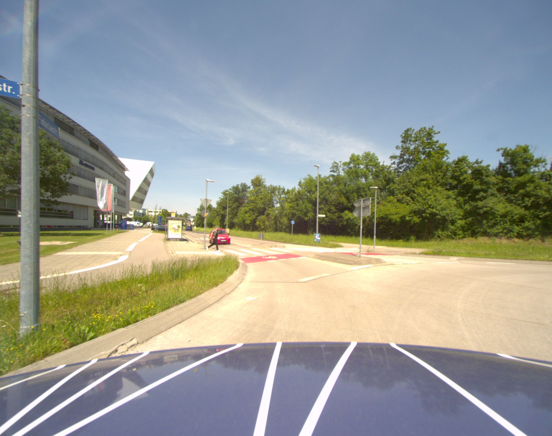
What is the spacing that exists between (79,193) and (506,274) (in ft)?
178

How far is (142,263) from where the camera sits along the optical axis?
9.59 metres

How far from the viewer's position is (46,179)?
20.1 meters

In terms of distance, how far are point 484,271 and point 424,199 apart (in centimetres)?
1738

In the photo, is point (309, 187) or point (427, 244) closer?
point (427, 244)

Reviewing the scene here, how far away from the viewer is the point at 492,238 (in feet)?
70.1

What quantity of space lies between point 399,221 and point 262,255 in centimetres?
1847

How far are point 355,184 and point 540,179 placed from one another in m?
17.8

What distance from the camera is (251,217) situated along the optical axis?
193 ft

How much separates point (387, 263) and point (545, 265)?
8.58m

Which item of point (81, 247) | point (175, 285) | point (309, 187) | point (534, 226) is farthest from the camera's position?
point (309, 187)

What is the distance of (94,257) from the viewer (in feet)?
34.6

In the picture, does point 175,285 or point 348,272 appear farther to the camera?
point 348,272

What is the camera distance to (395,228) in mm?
26560

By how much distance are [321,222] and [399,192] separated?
1377 cm

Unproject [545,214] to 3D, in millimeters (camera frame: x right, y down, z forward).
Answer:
(23556, -289, 18985)

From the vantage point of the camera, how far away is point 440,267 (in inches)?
398

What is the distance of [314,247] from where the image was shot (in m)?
21.7

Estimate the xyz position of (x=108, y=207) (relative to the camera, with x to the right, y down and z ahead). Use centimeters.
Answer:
(-2410, -147, 3238)

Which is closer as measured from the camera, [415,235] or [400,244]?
[400,244]

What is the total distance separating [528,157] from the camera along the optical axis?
21877 mm

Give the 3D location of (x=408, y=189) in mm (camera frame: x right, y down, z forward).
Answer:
(16735, -3476, 27814)

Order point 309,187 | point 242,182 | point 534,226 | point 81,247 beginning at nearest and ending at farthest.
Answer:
1. point 81,247
2. point 534,226
3. point 309,187
4. point 242,182
